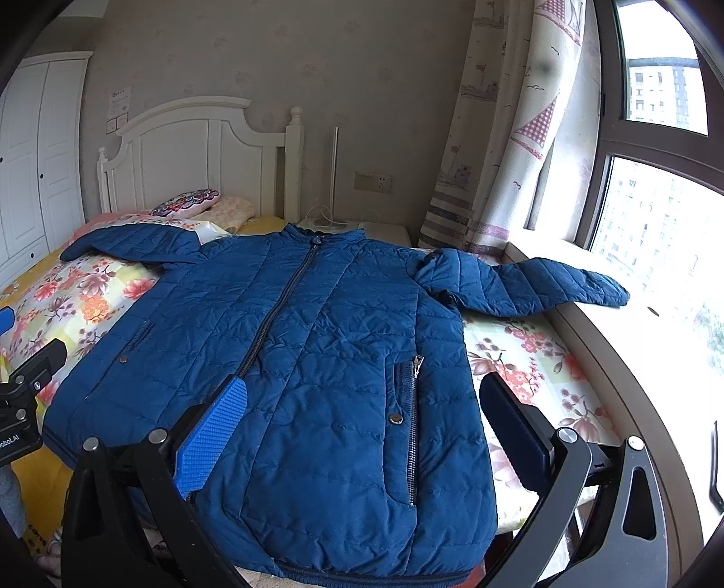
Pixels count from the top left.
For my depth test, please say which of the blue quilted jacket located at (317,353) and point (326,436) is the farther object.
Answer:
The blue quilted jacket located at (317,353).
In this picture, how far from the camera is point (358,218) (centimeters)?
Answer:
Roughly 130.8 centimeters.
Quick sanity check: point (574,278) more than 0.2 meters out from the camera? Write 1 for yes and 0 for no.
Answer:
1
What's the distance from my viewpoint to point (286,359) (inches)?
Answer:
Roughly 13.5 inches.
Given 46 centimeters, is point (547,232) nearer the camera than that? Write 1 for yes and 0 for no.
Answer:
0
